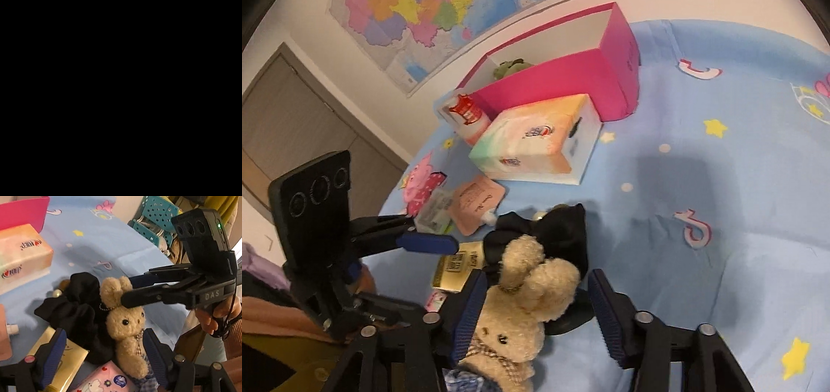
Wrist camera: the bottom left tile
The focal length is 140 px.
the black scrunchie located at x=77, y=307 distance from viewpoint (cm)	15.4
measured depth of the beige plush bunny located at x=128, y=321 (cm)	14.9
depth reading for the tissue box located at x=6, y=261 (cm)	11.7
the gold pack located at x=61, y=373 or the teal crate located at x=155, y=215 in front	gold pack
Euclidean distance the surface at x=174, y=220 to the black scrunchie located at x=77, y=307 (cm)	18.2
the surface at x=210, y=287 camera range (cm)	11.4
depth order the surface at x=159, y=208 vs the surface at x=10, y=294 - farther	surface at x=159, y=208
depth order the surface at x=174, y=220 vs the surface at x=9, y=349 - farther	surface at x=174, y=220
